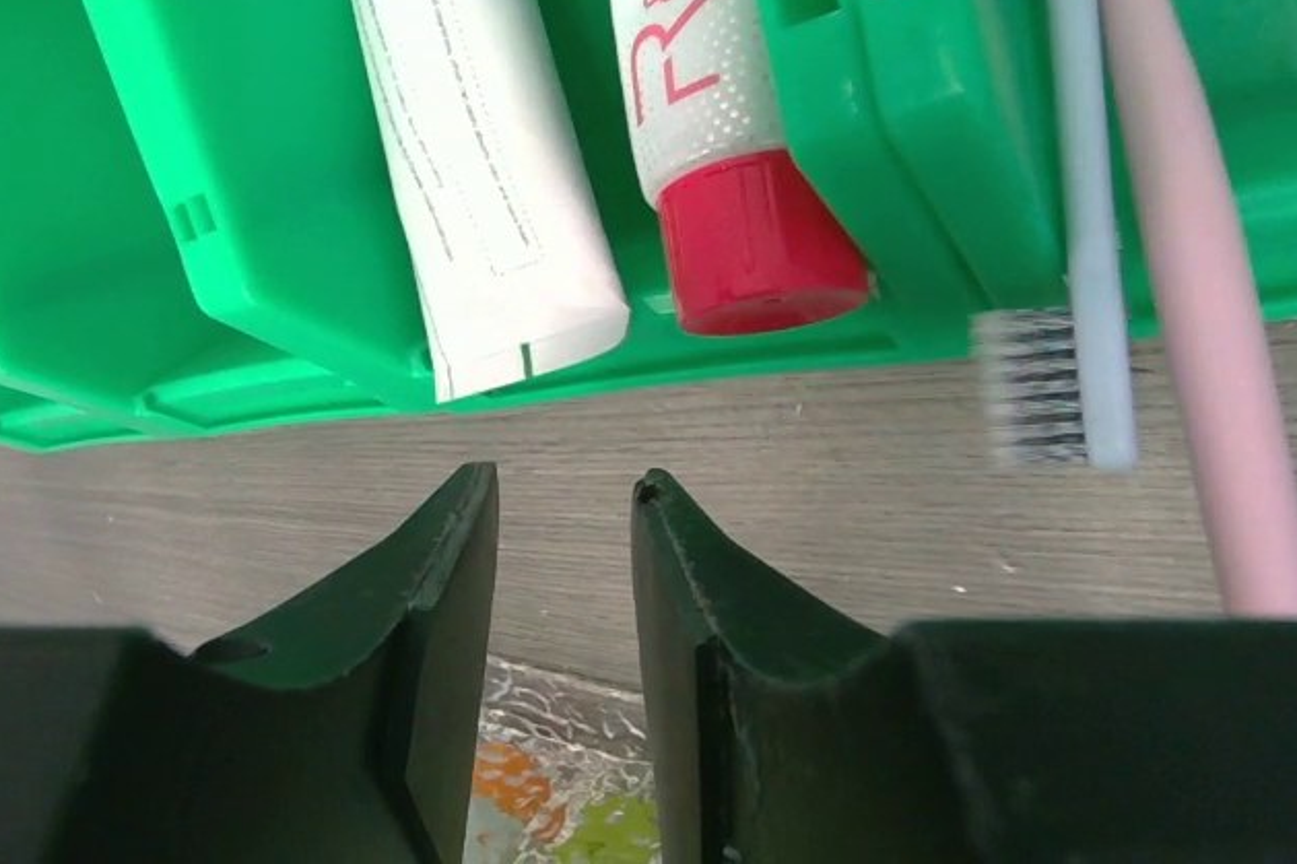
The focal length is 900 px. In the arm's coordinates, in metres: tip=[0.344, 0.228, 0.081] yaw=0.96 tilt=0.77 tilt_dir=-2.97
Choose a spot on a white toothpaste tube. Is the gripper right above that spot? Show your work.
White toothpaste tube: pixel (506, 236)
Spot straight below the gripper: (733, 373)
Error right in the picture ~ -0.024 m
Error up in the picture ~ 0.037 m
Picture right, in the arm's axes = (cos(yaw), sin(yaw)) = (cos(0.96), sin(0.96)) = (0.574, 0.819)
Picture up, in the arm's axes = (-sin(yaw), cos(yaw)) = (-0.819, 0.574)
Move = error right * picture right + error up * picture up = -0.024 * (0.574, 0.819) + 0.037 * (-0.819, 0.574) = (-0.044, 0.002) m
New position = tip + move = (0.344, 0.228) + (-0.044, 0.002) = (0.300, 0.230) m
Length of the move = sqrt((-0.044)**2 + 0.002**2) = 0.044 m
Lined up (within 0.02 m)? 0.044 >= 0.02, so no
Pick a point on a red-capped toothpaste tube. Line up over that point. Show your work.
Red-capped toothpaste tube: pixel (766, 264)
Spot straight below the gripper: (733, 373)
Error right in the picture ~ 0.036 m
Error up in the picture ~ 0.043 m
Picture right, in the arm's axes = (cos(yaw), sin(yaw)) = (cos(0.96), sin(0.96)) = (0.574, 0.819)
Picture up, in the arm's axes = (-sin(yaw), cos(yaw)) = (-0.819, 0.574)
Move = error right * picture right + error up * picture up = 0.036 * (0.574, 0.819) + 0.043 * (-0.819, 0.574) = (-0.015, 0.054) m
New position = tip + move = (0.344, 0.228) + (-0.015, 0.054) = (0.329, 0.282) m
Length of the move = sqrt((-0.015)**2 + 0.054**2) = 0.056 m
Lined up before the move (within 0.02 m)? 0.056 >= 0.02, so no
